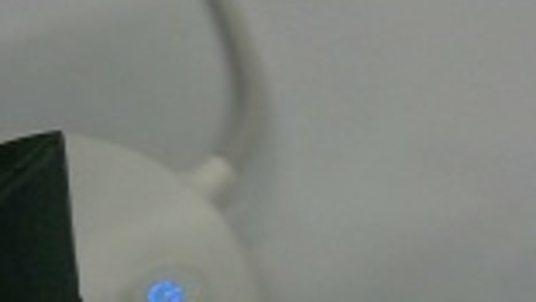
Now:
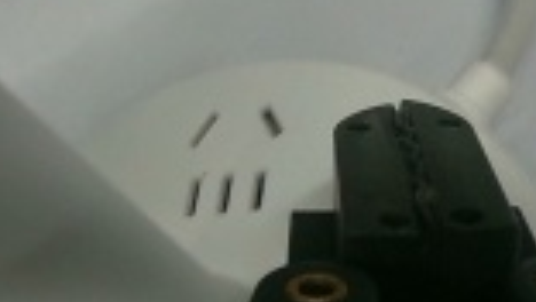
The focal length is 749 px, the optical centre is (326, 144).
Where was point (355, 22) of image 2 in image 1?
[117, 114]
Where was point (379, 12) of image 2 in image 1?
[139, 109]
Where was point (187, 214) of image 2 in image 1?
out of view
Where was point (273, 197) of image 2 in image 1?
hidden
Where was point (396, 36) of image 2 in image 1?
[151, 130]
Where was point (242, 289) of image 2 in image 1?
out of view
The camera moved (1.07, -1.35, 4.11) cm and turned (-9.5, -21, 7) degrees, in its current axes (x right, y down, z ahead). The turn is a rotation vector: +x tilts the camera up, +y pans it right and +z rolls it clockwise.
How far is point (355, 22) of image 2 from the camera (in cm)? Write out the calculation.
Same point in image 1: (117, 114)
Lens distortion: small
Corrected for the turn = (117, 114) rotated by (9.5, 21, -7) degrees = (386, -1)
Shift in x = 386 - 355 = 31 px
Pixels from centre = 386 - 326 = 60 px
Depth = (focal length * move right - pixels from centre * move ahead) / shift = (749 * 1.07 - 60 * 4.11) / 31 = (801.43 - 246.6) / 31 = 554.83 / 31 = 17.9 cm
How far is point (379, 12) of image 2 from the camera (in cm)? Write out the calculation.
Same point in image 1: (139, 109)
Lens distortion: small
Corrected for the turn = (139, 109) rotated by (9.5, 21, -7) degrees = (406, -10)
Shift in x = 406 - 379 = 27 px
Pixels from centre = 406 - 326 = 80 px
Depth = (focal length * move right - pixels from centre * move ahead) / shift = (749 * 1.07 - 80 * 4.11) / 27 = (801.43 - 328.8) / 27 = 472.63 / 27 = 17.5 cm
